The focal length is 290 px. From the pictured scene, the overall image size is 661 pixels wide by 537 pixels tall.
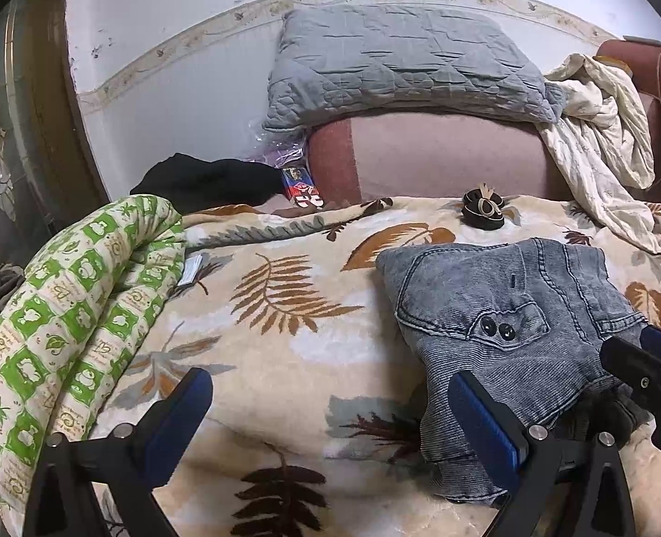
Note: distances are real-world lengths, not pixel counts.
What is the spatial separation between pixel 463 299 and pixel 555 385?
3.38 inches

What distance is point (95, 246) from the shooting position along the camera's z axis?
0.793 ft

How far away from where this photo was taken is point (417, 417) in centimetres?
18.8

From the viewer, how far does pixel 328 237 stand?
1.449ft

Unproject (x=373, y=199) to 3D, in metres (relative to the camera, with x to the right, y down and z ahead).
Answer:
(0.084, -0.135, 0.539)

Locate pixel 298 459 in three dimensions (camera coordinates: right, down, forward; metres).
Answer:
(-0.023, 0.133, 0.166)

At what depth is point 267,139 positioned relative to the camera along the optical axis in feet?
1.868

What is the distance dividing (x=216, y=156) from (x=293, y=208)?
1.541 feet

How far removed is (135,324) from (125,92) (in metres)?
0.949

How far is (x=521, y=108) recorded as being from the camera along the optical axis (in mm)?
409

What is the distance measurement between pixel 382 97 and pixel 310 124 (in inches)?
6.30

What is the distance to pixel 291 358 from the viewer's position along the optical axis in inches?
9.93

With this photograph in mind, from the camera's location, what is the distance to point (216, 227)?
0.449 m

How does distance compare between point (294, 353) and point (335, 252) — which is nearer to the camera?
point (294, 353)

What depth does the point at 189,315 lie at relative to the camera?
32.2 cm

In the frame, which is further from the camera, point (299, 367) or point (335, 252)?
point (335, 252)

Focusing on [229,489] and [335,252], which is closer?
[229,489]

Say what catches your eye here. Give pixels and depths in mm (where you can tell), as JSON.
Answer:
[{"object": "green-and-white rolled quilt", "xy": [68, 331]}, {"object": "grey pillow", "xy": [407, 62], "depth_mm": 422}]
